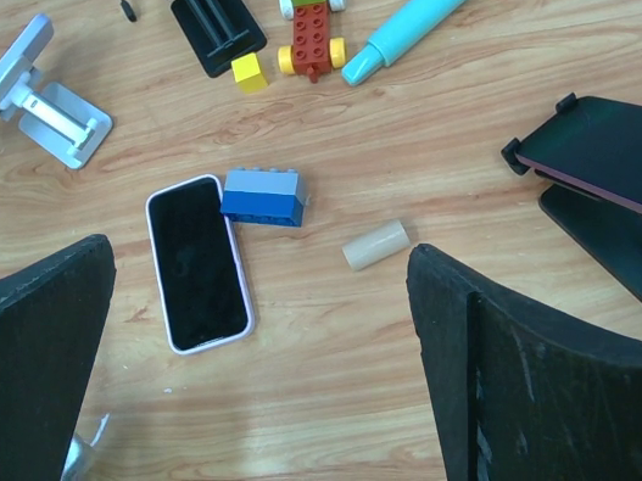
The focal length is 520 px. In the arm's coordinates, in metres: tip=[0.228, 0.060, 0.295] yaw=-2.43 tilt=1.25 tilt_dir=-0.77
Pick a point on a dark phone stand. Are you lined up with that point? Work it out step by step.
Dark phone stand: pixel (221, 29)
Spot straight below the gripper: (374, 334)
Offset right in the image: about -0.125 m
Offset up in the image: about 0.286 m
Image right, in the arm's axes = (cos(yaw), sin(yaw)) = (cos(-2.43), sin(-2.43)) = (-0.757, -0.653)
Image up, in the arm's axes = (-sin(yaw), cos(yaw)) = (0.653, -0.757)
Move = offset right * image right + offset up * image up = -0.125 * (-0.757, -0.653) + 0.286 * (0.653, -0.757) = (0.281, -0.135) m
Goal = tip + move = (0.228, 0.060) + (0.281, -0.135) = (0.509, -0.075) m
Distance to move = sqrt(0.281^2 + (-0.135)^2) = 0.312 m
Lined up (within 0.02 m)? 0.312 >= 0.02, so no
